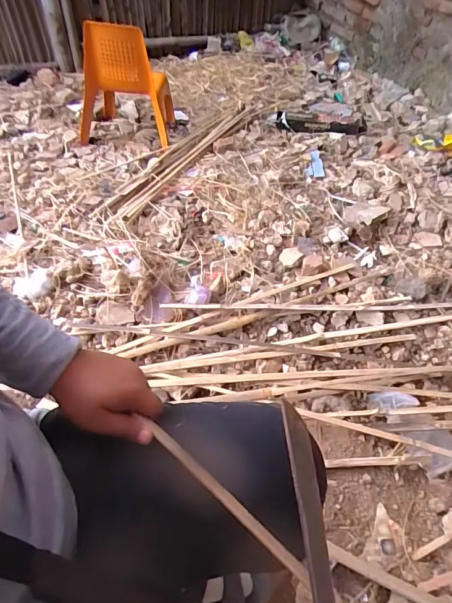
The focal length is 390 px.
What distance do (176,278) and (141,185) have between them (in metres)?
0.416

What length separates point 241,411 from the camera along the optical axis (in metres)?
0.461

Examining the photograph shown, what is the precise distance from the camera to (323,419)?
0.820 metres

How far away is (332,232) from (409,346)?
435 mm

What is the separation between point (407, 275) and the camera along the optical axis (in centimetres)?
113.5

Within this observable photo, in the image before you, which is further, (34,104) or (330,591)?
(34,104)

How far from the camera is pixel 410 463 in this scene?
798 millimetres

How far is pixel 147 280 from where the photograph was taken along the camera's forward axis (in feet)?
3.286

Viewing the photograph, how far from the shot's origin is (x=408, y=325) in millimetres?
1019

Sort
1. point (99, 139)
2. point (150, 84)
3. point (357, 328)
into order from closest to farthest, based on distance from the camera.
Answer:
point (357, 328) → point (150, 84) → point (99, 139)

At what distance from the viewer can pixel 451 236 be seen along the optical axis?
129.4cm

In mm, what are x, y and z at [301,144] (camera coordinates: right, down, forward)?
(312, -646, 1619)

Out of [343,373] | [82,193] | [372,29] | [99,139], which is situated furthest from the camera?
[372,29]

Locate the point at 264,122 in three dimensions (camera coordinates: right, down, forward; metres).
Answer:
(0.169, -0.781, 1.714)

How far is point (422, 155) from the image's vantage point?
159.0cm

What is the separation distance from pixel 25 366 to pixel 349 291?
2.850ft

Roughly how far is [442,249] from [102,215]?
1066 millimetres

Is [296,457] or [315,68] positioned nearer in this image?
[296,457]

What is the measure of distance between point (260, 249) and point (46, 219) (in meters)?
0.659

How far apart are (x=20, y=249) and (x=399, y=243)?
1134 mm

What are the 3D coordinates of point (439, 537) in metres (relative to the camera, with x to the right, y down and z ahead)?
(0.391, 0.432, 0.720)

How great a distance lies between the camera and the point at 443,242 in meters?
1.274

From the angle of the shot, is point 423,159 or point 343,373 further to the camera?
point 423,159
